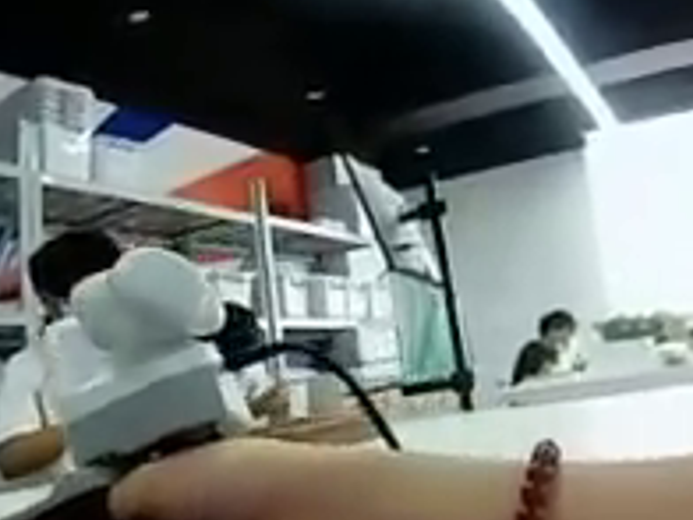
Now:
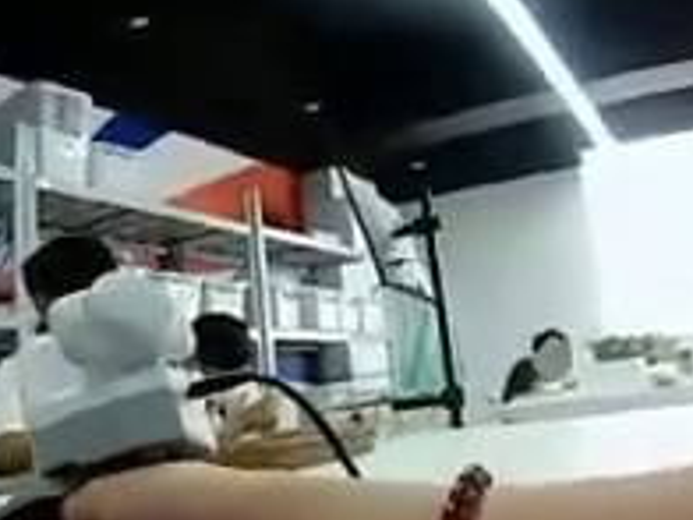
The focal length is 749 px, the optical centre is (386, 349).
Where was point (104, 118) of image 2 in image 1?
[106, 112]
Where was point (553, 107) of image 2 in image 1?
[555, 90]
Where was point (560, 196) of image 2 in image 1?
[564, 177]
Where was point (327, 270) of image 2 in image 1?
[333, 257]
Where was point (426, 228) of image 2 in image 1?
[431, 212]
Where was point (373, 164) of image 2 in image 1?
[377, 150]
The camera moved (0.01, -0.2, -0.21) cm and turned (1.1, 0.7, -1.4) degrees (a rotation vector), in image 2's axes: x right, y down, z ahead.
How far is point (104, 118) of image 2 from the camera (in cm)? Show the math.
In image 1: (106, 112)
Lens distortion: too large to triangulate
Depth by eye ≈ 384.9 cm
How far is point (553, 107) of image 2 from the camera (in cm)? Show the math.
In image 1: (555, 90)
Lens distortion: too large to triangulate
Depth by eye ≈ 521.7 cm
